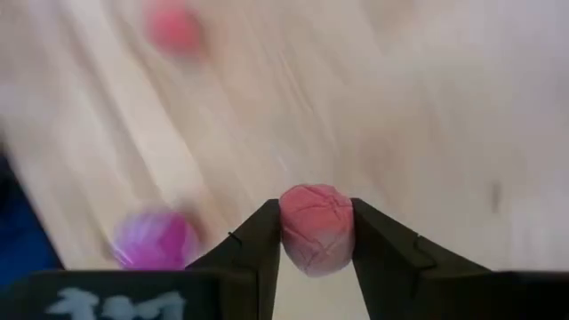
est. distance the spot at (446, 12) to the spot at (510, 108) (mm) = 50
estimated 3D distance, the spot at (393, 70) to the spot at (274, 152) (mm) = 79
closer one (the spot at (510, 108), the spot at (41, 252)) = spot at (510, 108)
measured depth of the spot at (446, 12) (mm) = 126
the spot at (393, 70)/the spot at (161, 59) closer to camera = spot at (393, 70)
